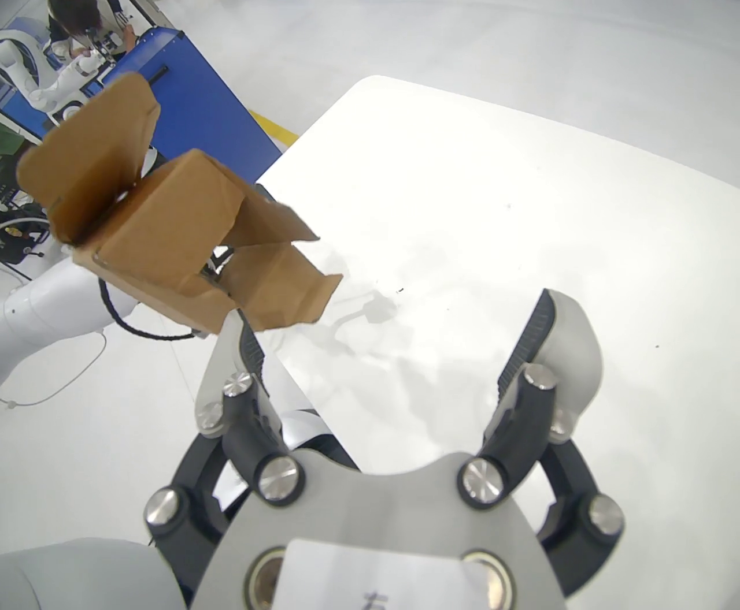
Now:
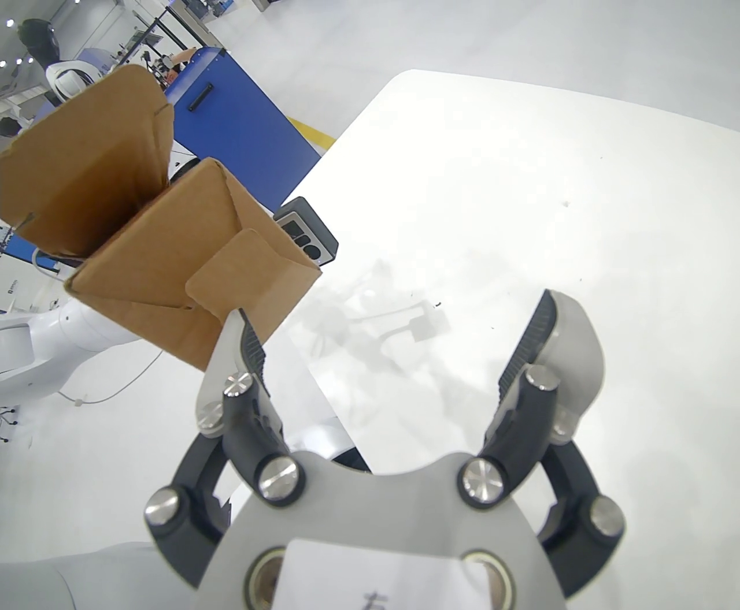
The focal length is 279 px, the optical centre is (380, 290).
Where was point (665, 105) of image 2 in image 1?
[595, 128]
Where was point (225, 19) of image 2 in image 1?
[177, 1]
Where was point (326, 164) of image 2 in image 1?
[291, 159]
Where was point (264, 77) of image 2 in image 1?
[221, 64]
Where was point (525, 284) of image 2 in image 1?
[467, 276]
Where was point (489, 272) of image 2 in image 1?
[437, 265]
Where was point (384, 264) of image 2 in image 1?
[343, 256]
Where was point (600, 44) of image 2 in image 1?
[544, 68]
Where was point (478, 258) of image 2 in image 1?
[428, 252]
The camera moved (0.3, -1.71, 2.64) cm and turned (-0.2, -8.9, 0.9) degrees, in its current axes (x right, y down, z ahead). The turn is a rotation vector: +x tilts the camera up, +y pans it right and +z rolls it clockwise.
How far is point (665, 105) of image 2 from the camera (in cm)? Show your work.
In image 1: (595, 128)
Lens distortion: too large to triangulate
Depth ≈ 103.0 cm
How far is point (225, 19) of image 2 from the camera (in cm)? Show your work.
In image 1: (177, 1)
Lens distortion: too large to triangulate
Depth ≈ 450.3 cm
